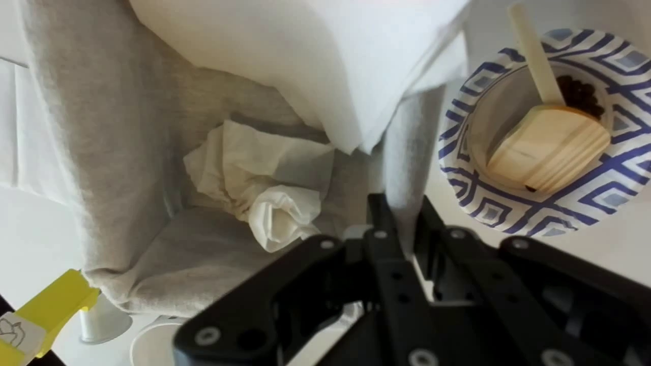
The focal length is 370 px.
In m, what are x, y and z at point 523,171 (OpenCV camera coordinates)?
(0.151, -0.010, 0.290)

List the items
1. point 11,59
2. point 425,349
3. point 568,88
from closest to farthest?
point 425,349 → point 568,88 → point 11,59

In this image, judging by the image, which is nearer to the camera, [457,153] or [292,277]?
[292,277]

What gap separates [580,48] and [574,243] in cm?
17.3

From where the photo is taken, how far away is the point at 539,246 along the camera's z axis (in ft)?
0.391

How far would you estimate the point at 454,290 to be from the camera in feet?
0.368

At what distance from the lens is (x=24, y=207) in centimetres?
37.8

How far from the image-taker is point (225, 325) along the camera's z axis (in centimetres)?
8.6

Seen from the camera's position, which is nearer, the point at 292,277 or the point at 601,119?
the point at 292,277

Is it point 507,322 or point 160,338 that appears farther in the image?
point 160,338

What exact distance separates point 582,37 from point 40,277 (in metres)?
0.547

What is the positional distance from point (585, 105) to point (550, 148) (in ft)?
0.145

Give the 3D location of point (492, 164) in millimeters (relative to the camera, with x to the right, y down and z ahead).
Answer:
(128, -15, 291)

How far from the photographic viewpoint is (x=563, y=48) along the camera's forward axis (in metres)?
0.238

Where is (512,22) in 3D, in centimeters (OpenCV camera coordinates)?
(11.2, -9.9, 22.7)

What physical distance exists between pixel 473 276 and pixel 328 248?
1.68 inches

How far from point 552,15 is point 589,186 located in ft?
0.427

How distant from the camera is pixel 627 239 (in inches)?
12.54

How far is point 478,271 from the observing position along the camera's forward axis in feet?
0.326

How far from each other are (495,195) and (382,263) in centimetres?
23.2

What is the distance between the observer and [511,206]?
0.298m

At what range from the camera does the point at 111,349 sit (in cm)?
45.0

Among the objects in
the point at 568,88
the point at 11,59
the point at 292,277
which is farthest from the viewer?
the point at 11,59
